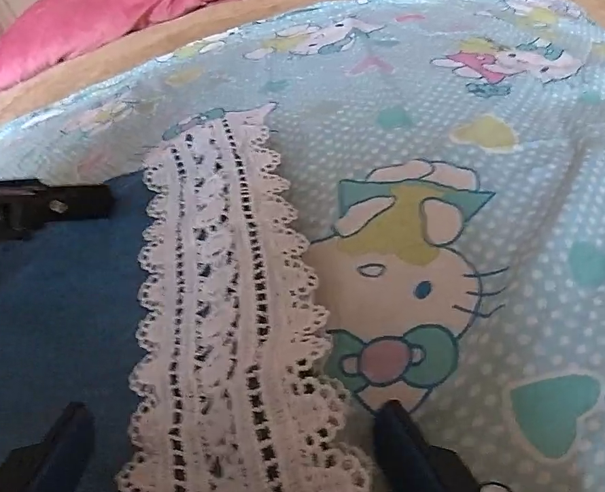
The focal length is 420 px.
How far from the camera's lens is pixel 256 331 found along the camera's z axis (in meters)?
0.126

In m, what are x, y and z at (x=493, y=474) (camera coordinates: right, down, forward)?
(0.051, 0.054, 0.087)

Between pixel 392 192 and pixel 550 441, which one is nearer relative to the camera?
pixel 550 441

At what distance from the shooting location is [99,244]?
0.186 metres

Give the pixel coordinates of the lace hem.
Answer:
(230, 345)

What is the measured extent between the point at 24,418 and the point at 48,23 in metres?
1.135

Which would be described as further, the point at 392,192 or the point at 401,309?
the point at 392,192

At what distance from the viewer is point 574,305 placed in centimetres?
11.5

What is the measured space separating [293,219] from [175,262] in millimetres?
49

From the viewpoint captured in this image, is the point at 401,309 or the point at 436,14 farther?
the point at 436,14

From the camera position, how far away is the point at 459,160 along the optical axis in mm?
180

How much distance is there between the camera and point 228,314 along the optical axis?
133 millimetres

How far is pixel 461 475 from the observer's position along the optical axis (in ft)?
0.247

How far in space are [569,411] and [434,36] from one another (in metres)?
0.295

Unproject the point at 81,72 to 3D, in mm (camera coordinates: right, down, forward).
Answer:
(-360, -313, 605)

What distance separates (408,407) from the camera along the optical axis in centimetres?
10.7

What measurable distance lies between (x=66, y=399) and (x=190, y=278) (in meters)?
0.066

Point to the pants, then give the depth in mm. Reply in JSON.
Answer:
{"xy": [26, 331], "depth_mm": 158}

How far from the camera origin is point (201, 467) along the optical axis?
9.5 centimetres
